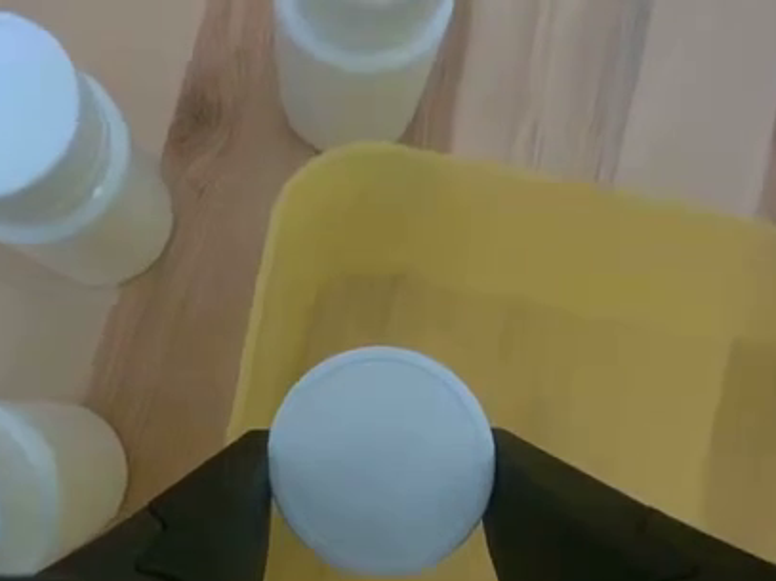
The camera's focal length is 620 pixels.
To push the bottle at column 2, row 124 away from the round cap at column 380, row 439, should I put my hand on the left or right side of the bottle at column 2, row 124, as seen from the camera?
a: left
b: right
b
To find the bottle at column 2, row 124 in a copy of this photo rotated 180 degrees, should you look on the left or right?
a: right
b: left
a
